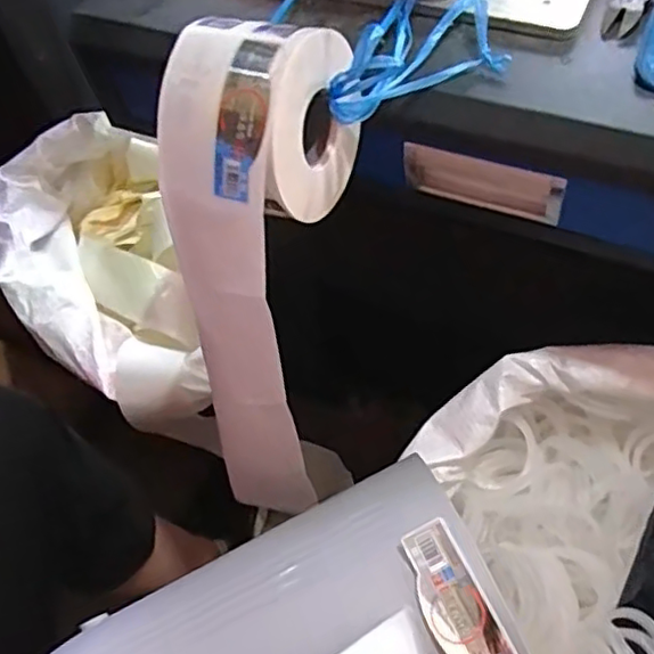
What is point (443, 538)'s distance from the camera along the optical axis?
347mm

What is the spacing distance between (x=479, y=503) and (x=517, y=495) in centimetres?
3.0

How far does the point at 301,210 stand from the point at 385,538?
7.52 inches

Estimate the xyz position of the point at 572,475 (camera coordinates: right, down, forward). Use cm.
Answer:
(19.0, 11.5, 50.8)

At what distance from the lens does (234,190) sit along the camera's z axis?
0.36 m

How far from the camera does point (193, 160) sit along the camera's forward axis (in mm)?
372

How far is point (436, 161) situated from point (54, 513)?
41.3cm

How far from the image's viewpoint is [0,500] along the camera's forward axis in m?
0.55

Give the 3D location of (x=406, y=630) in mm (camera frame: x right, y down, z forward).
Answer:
(40, 151, 333)

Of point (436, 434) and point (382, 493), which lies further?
point (436, 434)

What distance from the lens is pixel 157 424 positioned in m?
0.75

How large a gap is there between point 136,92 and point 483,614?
0.44 m

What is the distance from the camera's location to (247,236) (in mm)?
375

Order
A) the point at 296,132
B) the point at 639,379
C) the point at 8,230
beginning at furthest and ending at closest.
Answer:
the point at 8,230, the point at 639,379, the point at 296,132

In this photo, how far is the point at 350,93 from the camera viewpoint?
39.6 cm

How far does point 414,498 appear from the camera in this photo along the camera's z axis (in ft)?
1.22

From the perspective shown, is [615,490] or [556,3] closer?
[556,3]

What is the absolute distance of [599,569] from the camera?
1.553ft

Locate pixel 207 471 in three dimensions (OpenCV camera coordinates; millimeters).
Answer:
(-180, 222, 1061)

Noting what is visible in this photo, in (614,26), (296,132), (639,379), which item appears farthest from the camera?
(639,379)

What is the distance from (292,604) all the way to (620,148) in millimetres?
307

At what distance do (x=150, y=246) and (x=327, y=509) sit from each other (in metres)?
0.58

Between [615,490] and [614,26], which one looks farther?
[615,490]
